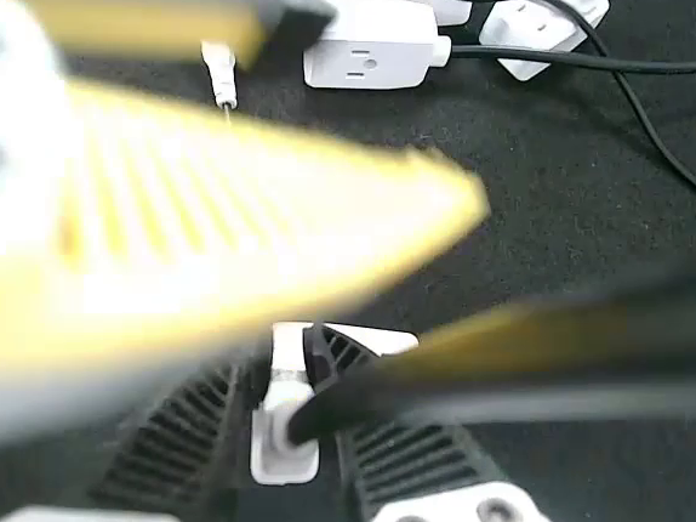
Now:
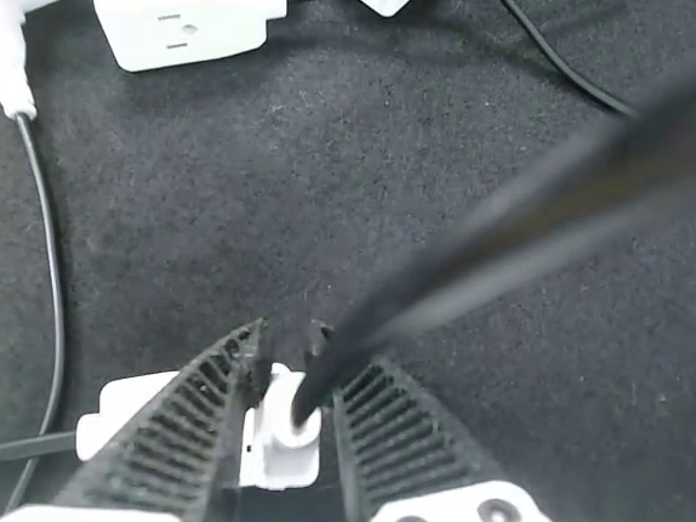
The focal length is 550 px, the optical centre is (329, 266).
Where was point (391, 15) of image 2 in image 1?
[524, 80]
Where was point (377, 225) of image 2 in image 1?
[491, 245]
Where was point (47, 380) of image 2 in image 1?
hidden
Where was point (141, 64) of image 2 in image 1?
[322, 83]
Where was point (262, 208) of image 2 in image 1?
hidden
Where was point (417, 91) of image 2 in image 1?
[538, 144]
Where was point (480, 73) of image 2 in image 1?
[591, 140]
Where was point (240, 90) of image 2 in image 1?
[395, 117]
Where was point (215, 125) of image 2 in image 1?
[371, 141]
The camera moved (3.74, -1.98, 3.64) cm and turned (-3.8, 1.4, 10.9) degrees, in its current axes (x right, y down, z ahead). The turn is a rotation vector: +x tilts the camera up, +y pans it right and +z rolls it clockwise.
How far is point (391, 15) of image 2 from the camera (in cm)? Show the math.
Match in image 1: (524, 80)
Lens distortion: small
Corrected for the turn = (524, 80) rotated by (3.8, -1.4, -10.9) degrees = (471, 7)
Shift in x = 471 - 391 = 80 px
Pixels from centre = 471 - 329 = 142 px
Depth = (focal length * move right - pixels from centre * move ahead) / shift = (550 * 3.74 - 142 * 3.64) / 80 = (2057 - 516.88) / 80 = 1540.12 / 80 = 19.3 cm
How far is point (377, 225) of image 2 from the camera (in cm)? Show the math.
Match in image 1: (491, 245)
Lens distortion: small
Corrected for the turn = (491, 245) rotated by (3.8, -1.4, -10.9) degrees = (467, 180)
Shift in x = 467 - 377 = 90 px
Pixels from centre = 467 - 329 = 138 px
Depth = (focal length * move right - pixels from centre * move ahead) / shift = (550 * 3.74 - 138 * 3.64) / 90 = (2057 - 502.32) / 90 = 1554.68 / 90 = 17.3 cm
